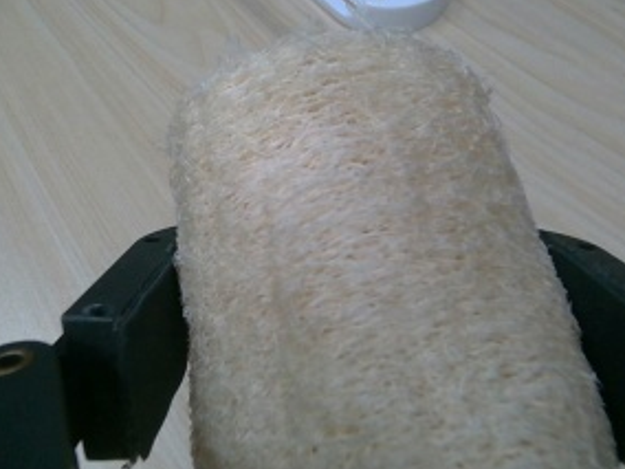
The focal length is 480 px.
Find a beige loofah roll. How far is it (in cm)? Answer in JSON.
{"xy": [390, 368], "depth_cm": 5.6}
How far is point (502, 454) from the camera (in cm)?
5.2
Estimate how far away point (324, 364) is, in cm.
5.8
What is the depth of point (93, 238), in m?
0.190
